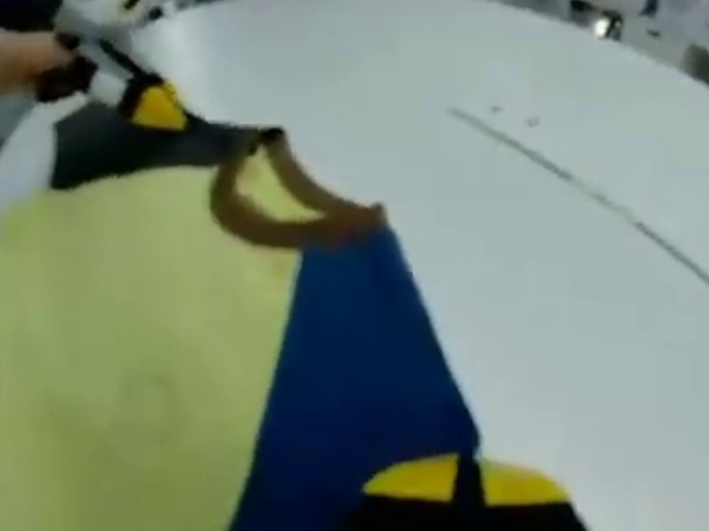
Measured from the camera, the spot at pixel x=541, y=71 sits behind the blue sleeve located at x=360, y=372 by 26 centimetres.
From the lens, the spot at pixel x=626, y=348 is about 14 centimetres away.
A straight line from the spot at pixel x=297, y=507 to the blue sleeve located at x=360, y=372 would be 6 centimetres long.
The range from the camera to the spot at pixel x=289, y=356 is 15 centimetres.
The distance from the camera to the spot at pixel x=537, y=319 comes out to 15 centimetres.
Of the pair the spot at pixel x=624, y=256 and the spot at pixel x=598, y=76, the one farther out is the spot at pixel x=598, y=76.
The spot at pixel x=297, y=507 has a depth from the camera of 10 centimetres.
